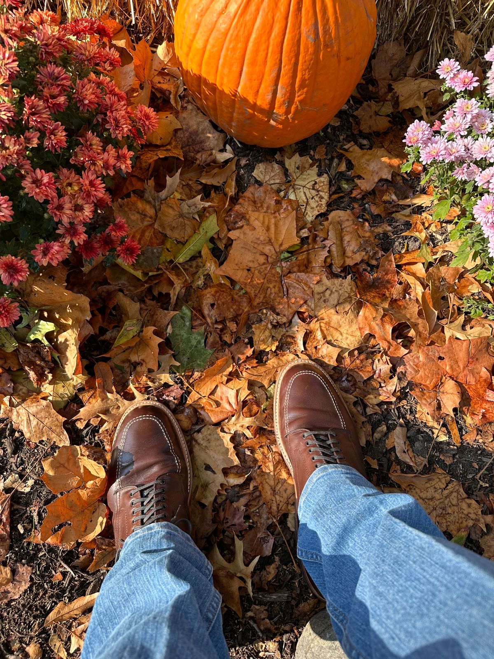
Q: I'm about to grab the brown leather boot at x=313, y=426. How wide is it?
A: Just about 96 mm.
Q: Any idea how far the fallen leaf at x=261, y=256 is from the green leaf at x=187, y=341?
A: Somewhere around 146 mm.
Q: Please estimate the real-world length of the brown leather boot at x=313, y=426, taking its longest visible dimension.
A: 302 mm, roughly.
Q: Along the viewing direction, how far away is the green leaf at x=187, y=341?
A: About 640 mm from the camera.
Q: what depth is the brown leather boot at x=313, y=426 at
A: I'd say 623 mm.
